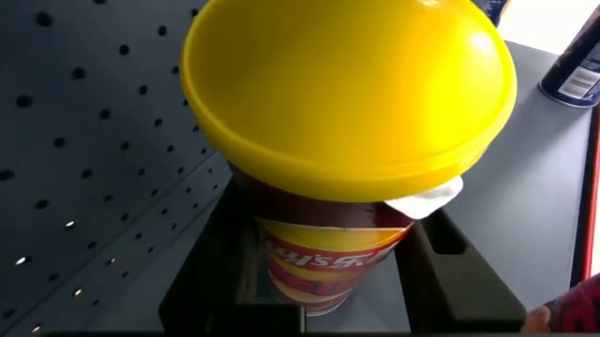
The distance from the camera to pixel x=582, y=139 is 34 centimetres.
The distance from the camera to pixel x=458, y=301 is 7 centimetres.
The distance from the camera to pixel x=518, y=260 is 25 centimetres.
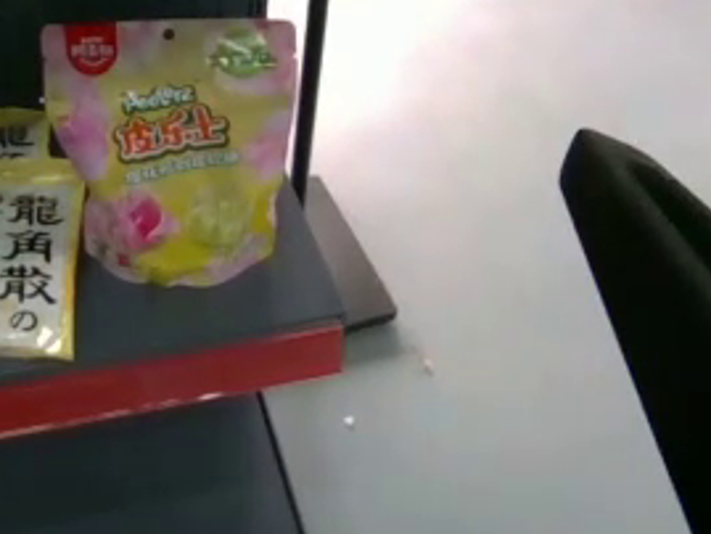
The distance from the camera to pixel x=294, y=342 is 67 centimetres.
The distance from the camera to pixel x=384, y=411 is 119 centimetres.
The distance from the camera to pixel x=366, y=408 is 118 centimetres.
